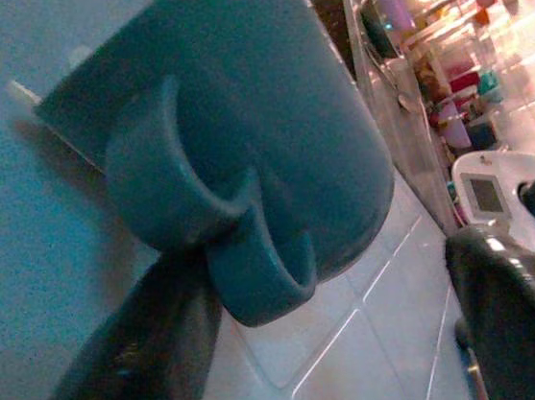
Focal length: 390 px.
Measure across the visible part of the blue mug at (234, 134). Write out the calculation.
Physical span ≈ 8.1 cm
Edge pixels: (138, 15), (343, 268)
Apparent span = √((343 − 138)² + (268 − 15)²) = 326 px
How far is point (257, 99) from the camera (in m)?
0.09
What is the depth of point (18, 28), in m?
0.12
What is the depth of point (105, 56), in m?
0.08
